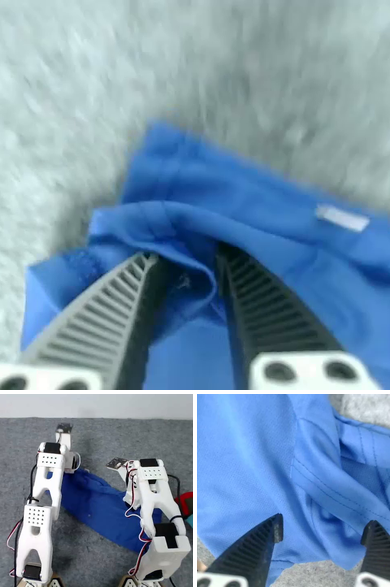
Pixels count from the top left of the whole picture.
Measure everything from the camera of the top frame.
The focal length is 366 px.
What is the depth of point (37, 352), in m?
0.080
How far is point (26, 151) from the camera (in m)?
0.144
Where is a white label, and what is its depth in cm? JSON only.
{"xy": [340, 218], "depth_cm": 14.2}
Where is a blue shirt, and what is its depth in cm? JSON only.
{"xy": [274, 244], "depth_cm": 13.6}
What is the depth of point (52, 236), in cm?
15.0
